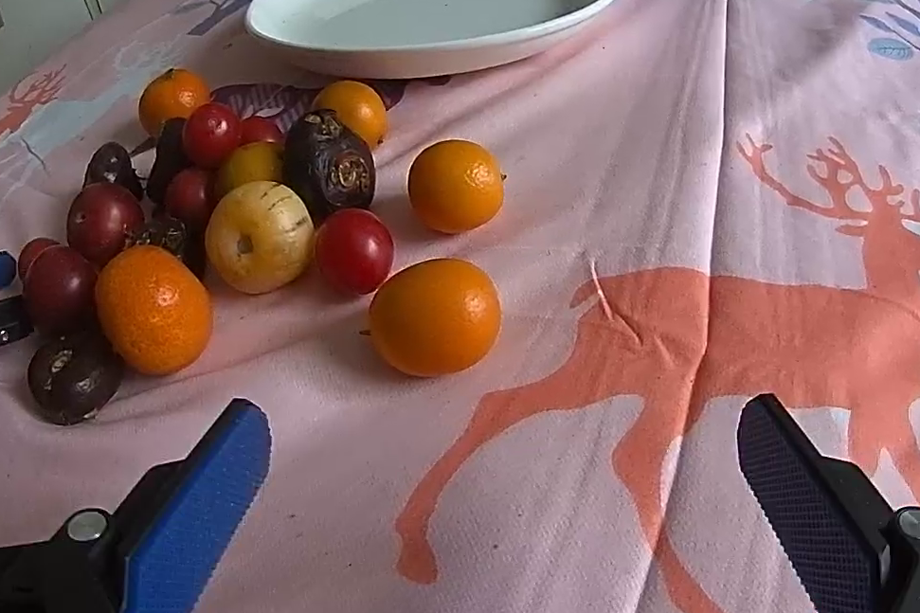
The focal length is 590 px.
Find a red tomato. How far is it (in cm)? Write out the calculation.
Pixel: (352, 244)
Endpoints: (354, 208), (354, 295)
Apparent size = 295 - 208 = 87 px
Physical size ≈ 3.1 cm
Depth = focal length × physical size / apparent size = 590 × 3.1 / 87 = 21.0 cm
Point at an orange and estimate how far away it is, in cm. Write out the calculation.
Pixel: (432, 317)
Endpoints: (369, 330), (498, 304)
Apparent size = √((498 - 369)² + (330 - 304)²) = 132 px
Physical size ≈ 4.1 cm
Depth = focal length × physical size / apparent size = 590 × 4.1 / 132 = 18.3 cm
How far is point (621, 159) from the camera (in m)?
0.259
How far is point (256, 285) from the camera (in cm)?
20.2
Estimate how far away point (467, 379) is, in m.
0.177
